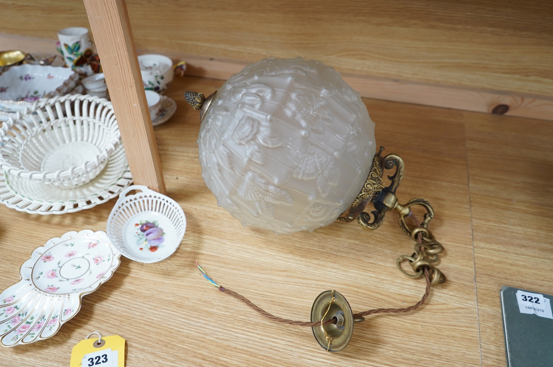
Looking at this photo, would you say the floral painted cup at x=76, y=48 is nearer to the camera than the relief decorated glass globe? Nope.
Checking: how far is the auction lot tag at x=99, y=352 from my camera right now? 627 millimeters.
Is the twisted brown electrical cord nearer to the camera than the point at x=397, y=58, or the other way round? The twisted brown electrical cord.
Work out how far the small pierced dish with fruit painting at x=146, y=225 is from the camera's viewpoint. 761 millimeters.
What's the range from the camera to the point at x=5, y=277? 701 millimeters.
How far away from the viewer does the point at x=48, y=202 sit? 766 millimeters.
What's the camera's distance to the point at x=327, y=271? 722 millimeters.
